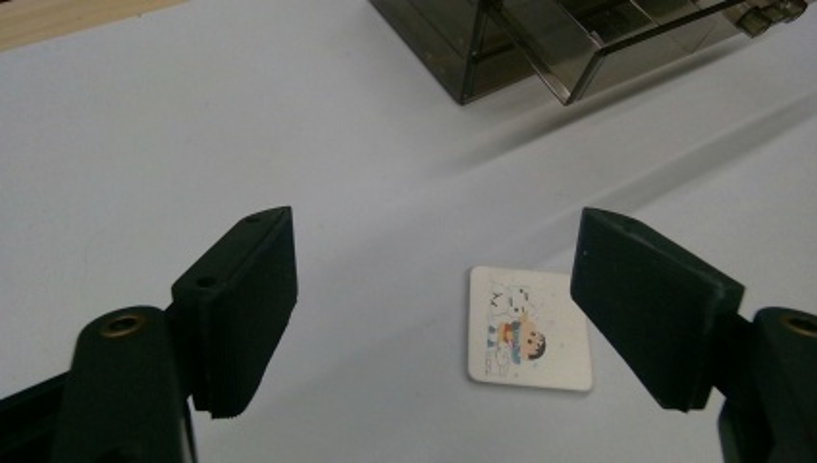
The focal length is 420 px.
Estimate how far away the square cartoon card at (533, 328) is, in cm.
20.5
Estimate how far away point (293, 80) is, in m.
0.281
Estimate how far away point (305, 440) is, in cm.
18.0
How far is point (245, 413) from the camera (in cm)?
18.4
